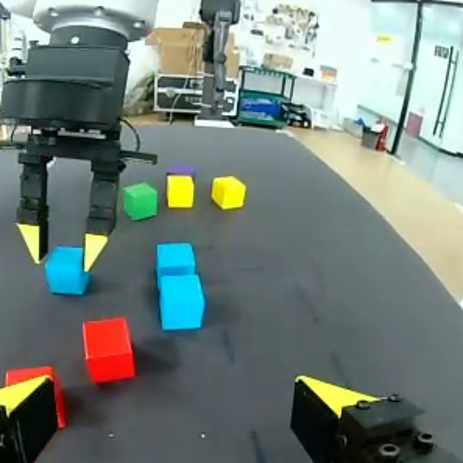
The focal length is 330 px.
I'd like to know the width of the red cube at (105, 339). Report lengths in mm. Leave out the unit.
30

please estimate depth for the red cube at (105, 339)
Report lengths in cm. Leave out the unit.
20.2

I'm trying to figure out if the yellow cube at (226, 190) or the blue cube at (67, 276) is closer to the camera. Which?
blue cube

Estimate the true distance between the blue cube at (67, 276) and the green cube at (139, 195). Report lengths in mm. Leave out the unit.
143

